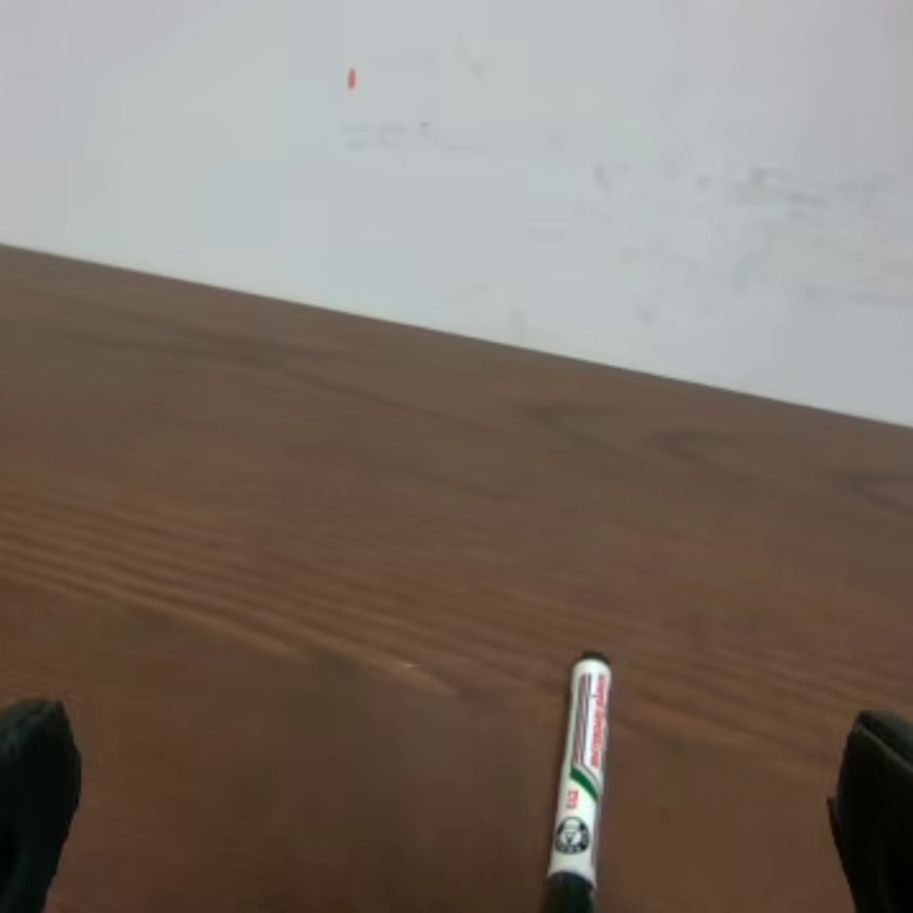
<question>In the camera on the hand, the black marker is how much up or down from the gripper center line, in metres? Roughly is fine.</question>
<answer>0.15 m down in the wrist view.</answer>
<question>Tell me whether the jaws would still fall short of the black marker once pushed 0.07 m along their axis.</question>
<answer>yes</answer>
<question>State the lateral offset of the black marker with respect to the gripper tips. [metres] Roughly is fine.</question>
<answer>0.04 m to the right to line up with the black marker.</answer>
